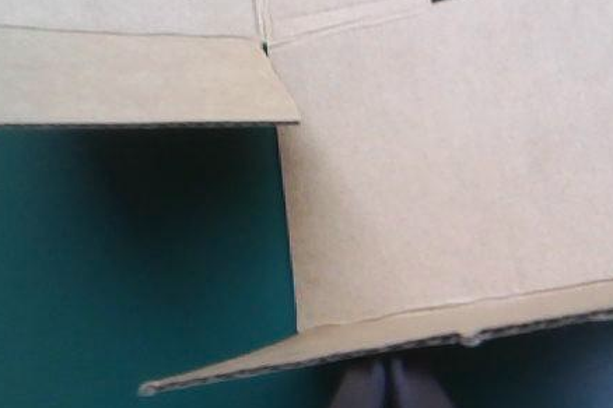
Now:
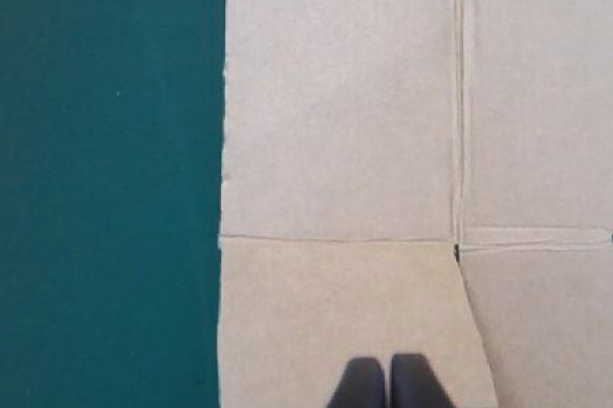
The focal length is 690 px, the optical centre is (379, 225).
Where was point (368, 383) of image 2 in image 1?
on the gripper
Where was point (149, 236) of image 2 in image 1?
out of view
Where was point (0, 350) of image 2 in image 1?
out of view
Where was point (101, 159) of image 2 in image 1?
out of view
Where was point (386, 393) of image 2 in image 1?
on the gripper
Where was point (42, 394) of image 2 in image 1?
out of view
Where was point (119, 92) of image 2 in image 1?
out of view
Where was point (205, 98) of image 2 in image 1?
out of view
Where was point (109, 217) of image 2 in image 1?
out of view
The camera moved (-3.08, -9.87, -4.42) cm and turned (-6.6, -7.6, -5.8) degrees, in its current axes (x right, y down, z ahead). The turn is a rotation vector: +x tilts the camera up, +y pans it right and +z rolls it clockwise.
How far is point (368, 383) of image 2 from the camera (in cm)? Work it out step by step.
Same point in image 1: it moves with the camera, so can't triangulate
Depth by eye ≈ 10.3 cm
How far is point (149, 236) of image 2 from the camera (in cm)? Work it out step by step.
Same point in image 1: out of view, so can't triangulate
Depth by eye ≈ 34.0 cm
